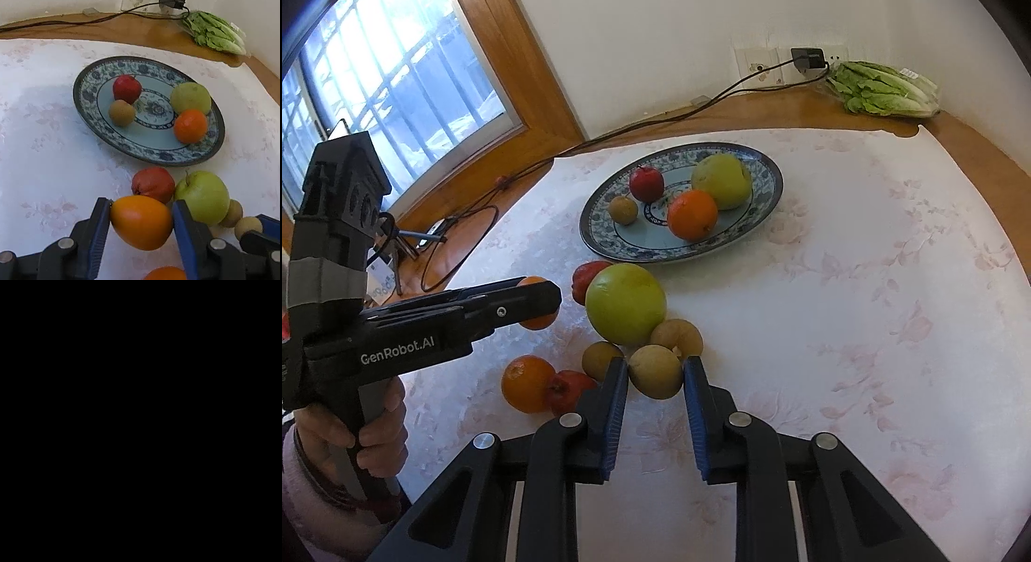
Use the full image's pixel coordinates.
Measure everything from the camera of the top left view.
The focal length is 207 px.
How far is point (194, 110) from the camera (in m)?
0.199
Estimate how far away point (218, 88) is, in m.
0.326
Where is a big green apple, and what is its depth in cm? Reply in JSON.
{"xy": [203, 197], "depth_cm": 14.0}
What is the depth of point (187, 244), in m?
0.085
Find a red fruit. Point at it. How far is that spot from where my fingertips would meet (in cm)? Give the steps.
Where the fingertips would meet: pixel (139, 206), depth ≈ 13.1 cm
Red fruit: pixel (153, 185), depth ≈ 14.9 cm
Ahead = object depth - fingertip depth = 14.9 - 13.1 = 1.8 cm
Right of the fingertips ≈ 1.1 cm
Down from the fingertips ≈ -1.1 cm
Distance = √(ahead² + right² + down²) = √(1.8² + 1.1² + (-1.1)²) = 2.4 cm
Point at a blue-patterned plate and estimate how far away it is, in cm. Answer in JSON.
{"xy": [202, 153], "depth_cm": 20.0}
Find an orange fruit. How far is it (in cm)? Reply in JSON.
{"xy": [141, 222], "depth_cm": 10.7}
